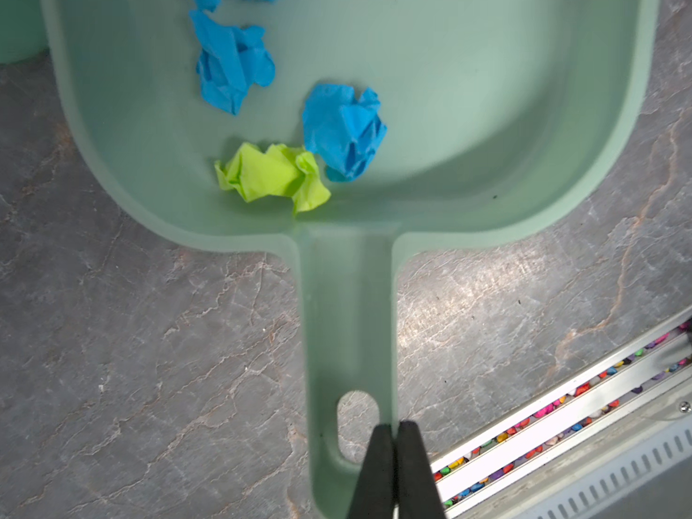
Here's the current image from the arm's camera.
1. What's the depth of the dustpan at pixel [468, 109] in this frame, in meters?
0.106 m
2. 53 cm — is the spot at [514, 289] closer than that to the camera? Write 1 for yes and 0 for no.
1
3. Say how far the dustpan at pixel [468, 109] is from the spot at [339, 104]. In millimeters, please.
44 mm
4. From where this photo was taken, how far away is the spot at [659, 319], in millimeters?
234 mm
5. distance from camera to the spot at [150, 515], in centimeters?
29.4 cm
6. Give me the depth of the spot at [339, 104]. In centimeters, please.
10.9 cm
